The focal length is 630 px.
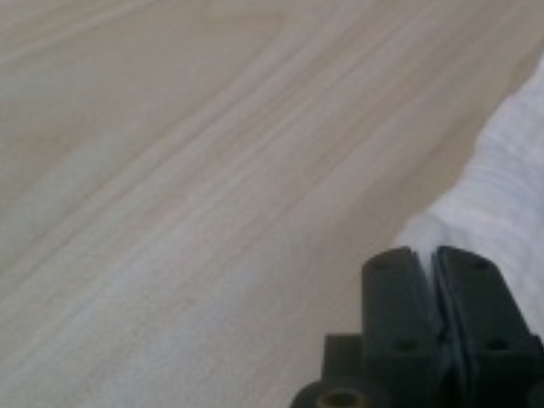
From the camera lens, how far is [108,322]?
13.9 cm

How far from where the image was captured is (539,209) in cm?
17.3

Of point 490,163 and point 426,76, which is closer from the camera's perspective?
point 490,163

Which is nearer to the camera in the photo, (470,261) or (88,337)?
(470,261)

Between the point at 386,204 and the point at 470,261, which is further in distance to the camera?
the point at 386,204

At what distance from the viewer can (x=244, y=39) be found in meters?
0.20

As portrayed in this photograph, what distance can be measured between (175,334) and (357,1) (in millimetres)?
139

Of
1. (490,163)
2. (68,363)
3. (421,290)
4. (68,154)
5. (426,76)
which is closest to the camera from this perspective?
(421,290)

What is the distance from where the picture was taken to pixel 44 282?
0.465ft

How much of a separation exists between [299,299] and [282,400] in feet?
0.08

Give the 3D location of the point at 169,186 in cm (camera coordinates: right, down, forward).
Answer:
(-2.5, -0.4, 16.2)

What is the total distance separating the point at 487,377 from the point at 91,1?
0.534 ft

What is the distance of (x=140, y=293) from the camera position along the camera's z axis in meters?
0.14

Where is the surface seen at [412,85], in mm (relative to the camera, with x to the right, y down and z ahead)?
(46, -39, 205)

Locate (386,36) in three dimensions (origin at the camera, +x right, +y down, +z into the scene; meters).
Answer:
(0.039, -0.057, 0.216)

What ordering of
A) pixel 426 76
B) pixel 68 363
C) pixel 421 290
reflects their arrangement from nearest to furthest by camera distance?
pixel 421 290 → pixel 68 363 → pixel 426 76

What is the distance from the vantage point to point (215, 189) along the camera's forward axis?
16.5 cm

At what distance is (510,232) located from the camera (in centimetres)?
16.5

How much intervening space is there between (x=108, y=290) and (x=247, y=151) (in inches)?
2.12

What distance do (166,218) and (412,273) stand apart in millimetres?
74

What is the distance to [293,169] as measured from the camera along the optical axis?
0.17 metres

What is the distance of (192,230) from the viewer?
0.16 m

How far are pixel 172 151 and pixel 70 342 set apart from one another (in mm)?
56
